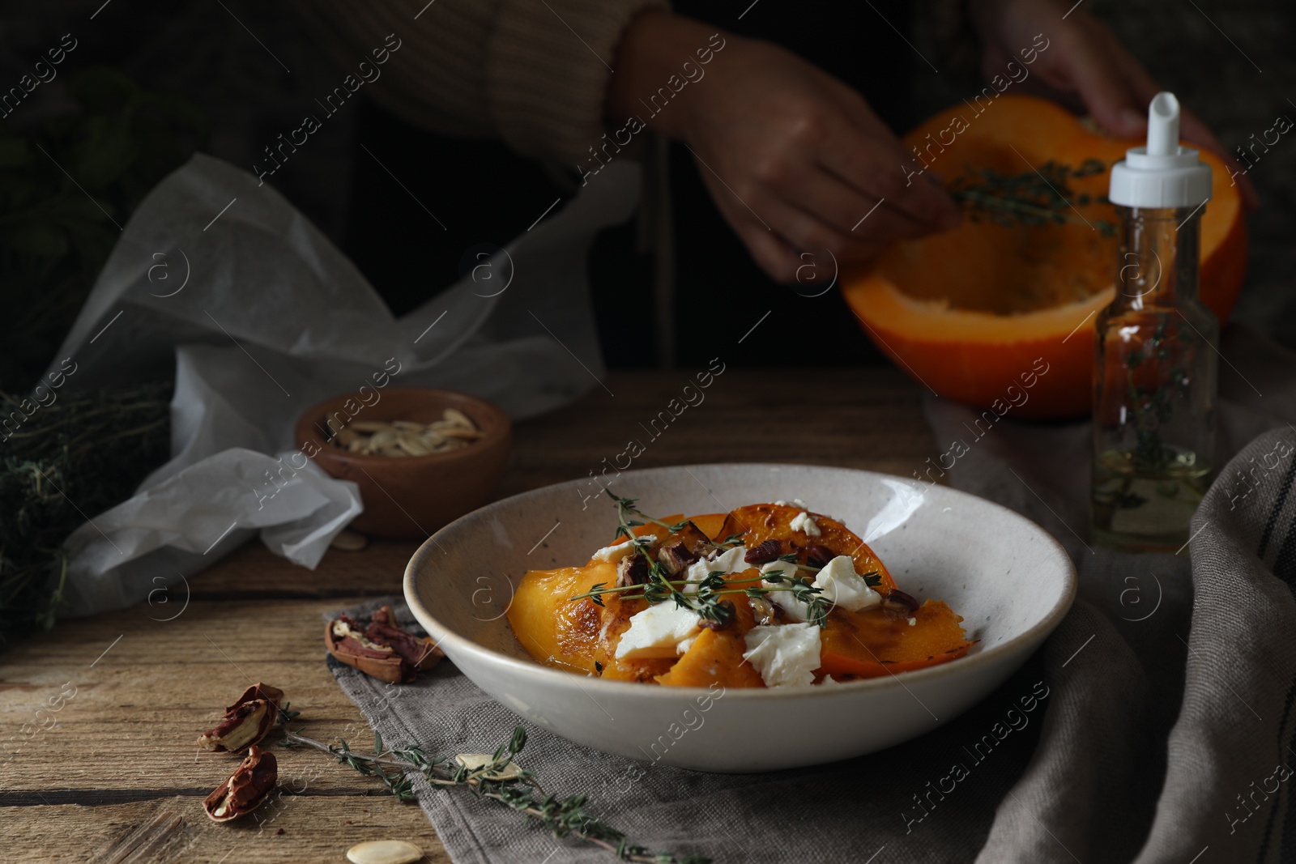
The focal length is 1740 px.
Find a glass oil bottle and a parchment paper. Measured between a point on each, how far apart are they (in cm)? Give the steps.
Glass oil bottle: pixel (1153, 350), depth ≈ 67.0 cm
Parchment paper: pixel (295, 356), depth ≈ 80.6 cm
Gap in the image plane ≈ 35.8 cm
Depth gap = 80.6 - 67.0 = 13.6 cm
Straight-line distance = √(gap in the image plane² + depth gap²) = √(35.8² + 13.6²) = 38.3 cm
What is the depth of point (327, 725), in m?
0.579
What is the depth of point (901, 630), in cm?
54.3
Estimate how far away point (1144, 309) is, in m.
0.671
